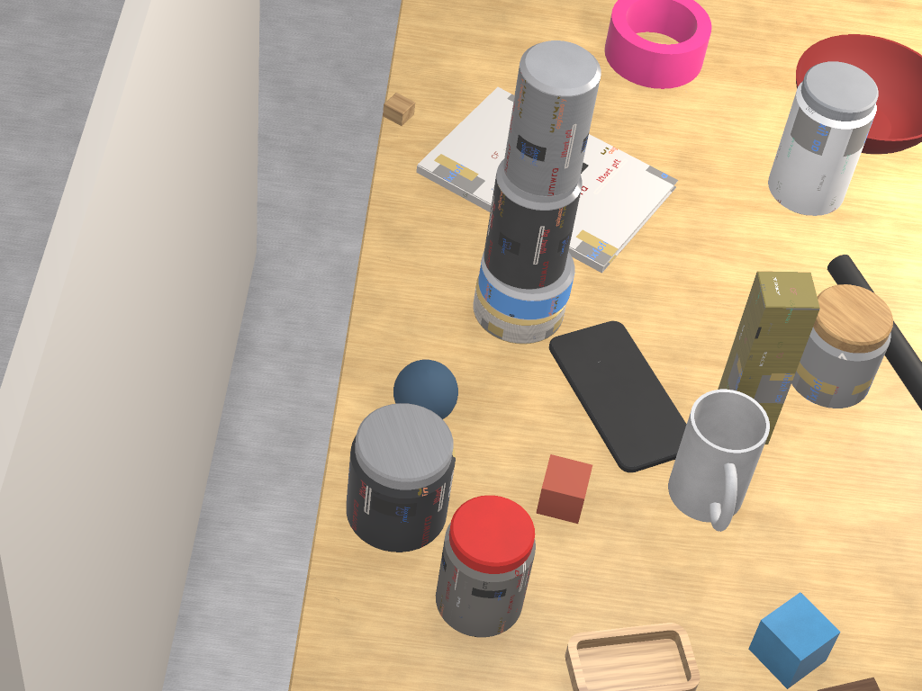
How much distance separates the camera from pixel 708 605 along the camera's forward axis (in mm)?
1473

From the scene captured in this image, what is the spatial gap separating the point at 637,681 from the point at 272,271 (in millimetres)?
1211

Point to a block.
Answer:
(564, 489)

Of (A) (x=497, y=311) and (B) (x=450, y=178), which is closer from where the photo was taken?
(A) (x=497, y=311)

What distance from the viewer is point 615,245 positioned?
5.620 feet

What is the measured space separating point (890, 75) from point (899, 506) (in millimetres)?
547

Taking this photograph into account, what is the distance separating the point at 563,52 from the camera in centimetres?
144.0

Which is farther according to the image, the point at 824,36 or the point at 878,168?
the point at 824,36

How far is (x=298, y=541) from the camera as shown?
2214 mm

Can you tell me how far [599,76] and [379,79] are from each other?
1378mm

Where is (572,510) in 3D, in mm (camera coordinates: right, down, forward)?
(94, 139, 1501)

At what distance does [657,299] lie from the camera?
5.536ft

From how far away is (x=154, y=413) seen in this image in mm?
1729

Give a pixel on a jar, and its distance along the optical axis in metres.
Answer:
(823, 139), 1.694 metres

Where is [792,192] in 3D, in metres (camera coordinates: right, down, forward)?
(0.327, -0.151, 1.757)

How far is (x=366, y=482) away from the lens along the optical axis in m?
1.416

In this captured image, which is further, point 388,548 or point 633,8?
point 633,8

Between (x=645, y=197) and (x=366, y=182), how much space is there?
0.931 metres

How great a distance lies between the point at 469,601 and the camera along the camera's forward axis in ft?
4.556
